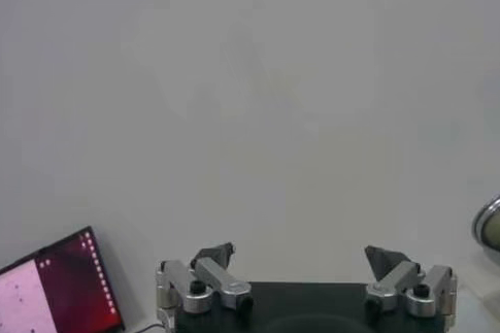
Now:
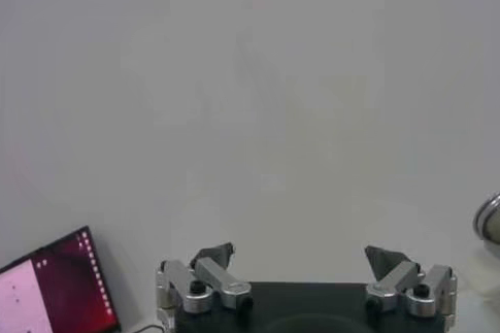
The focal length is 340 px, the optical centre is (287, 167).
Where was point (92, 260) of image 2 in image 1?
[95, 260]
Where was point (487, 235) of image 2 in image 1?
[485, 240]
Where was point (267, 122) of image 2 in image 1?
[269, 124]
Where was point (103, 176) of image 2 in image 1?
[105, 177]
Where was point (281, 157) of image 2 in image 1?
[283, 159]
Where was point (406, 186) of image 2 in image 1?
[405, 188]
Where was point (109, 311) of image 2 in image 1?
[113, 310]
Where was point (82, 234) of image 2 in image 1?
[85, 234]
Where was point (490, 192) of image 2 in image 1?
[487, 194]
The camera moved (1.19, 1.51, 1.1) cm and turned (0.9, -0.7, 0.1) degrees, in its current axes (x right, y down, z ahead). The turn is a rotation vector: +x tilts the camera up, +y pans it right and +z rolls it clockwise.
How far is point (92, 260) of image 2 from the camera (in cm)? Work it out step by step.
Match in image 1: (95, 260)
Lens distortion: small
Without the rotation = (95, 260) rotated by (-0.9, 0.7, -0.1) degrees = (100, 265)
Parallax in x = 100 - 92 = 8 px, too small to triangulate
Depth by eye ~ 78.2 cm
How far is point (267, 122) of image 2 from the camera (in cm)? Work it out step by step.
Match in image 1: (269, 124)
Lens distortion: small
Without the rotation = (269, 124) rotated by (-0.9, 0.7, -0.1) degrees = (273, 129)
Parallax in y = 129 - 122 = 7 px, too small to triangulate
Depth by eye ~ 72.6 cm
